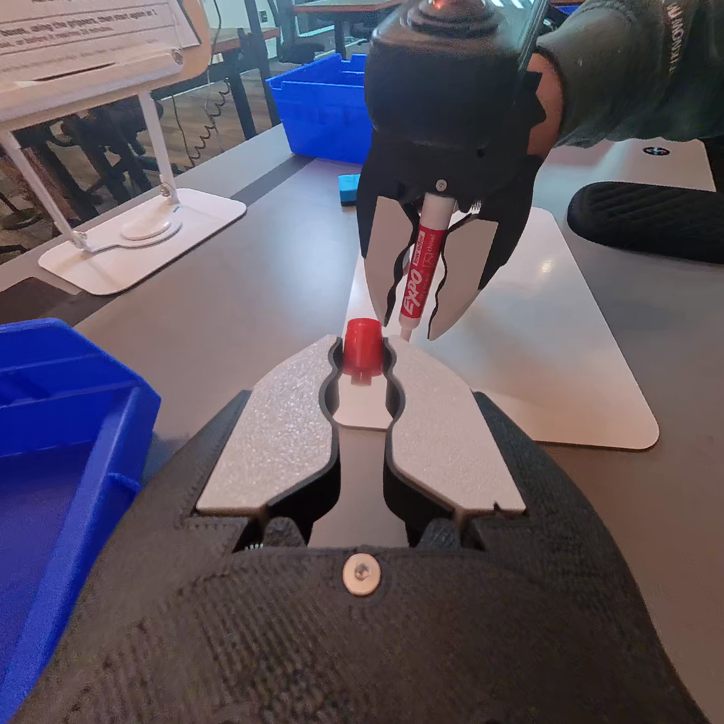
Query: Please tell me the depth of pixel x=365, y=24 as seen from the camera.
Result: About 276.8 cm from the camera.
Query: When you look at this picture and think about how far things are from the camera, which would you say is nearer, pixel x=9, y=383 or pixel x=66, y=531?
Result: Going with pixel x=66, y=531.
Query: Find the distance between pixel x=358, y=422 and the camera.
Result: About 22.9 cm from the camera.
Query: Depth to pixel x=235, y=59, please.
Result: About 164.6 cm from the camera.
Query: How far is pixel x=640, y=181 from me, looking through this camera?
Result: Depth: 42.2 cm.
Query: distance camera pixel x=480, y=145
Result: Estimated at 9.4 cm.
Query: Could you tell me how far apart pixel x=365, y=24 and pixel x=358, y=422 really are?
Result: It's about 397.9 cm.
